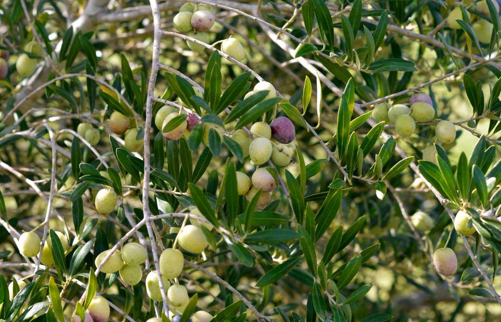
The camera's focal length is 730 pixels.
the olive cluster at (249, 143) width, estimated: 4 in
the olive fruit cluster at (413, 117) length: 3 in
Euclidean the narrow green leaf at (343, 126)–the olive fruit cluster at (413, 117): 4 in
